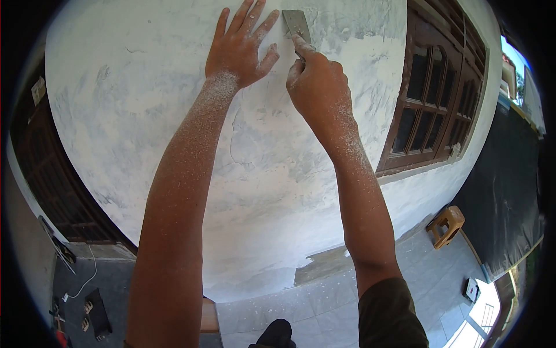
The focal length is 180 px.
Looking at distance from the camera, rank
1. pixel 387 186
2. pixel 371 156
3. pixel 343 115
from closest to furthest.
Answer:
pixel 343 115
pixel 371 156
pixel 387 186

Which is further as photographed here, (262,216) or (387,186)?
(387,186)

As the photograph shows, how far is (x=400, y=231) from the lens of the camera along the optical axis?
1198mm

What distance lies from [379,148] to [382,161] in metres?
0.124

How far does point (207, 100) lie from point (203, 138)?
6.4 centimetres

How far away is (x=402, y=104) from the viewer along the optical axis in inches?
16.62

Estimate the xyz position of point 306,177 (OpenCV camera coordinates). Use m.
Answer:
(0.077, -0.003, 0.471)

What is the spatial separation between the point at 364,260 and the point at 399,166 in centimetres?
56.5

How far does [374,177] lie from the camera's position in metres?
0.202

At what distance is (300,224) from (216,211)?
1.000 feet

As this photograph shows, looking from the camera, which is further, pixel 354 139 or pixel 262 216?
pixel 262 216

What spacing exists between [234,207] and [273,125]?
25.1 centimetres

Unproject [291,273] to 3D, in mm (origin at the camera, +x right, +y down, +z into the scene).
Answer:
(90, 601, 1017)

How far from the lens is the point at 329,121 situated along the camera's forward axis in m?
0.175

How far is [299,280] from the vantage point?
120.1 cm

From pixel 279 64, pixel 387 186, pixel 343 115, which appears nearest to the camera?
pixel 343 115

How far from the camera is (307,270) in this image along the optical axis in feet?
3.510

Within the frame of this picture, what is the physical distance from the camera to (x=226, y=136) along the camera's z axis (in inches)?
13.25

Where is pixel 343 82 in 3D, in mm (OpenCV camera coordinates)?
(81, -117, 184)

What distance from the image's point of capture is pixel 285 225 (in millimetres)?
601

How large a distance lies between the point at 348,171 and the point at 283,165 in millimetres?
244

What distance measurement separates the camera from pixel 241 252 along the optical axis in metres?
0.672

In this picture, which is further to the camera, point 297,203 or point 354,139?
point 297,203
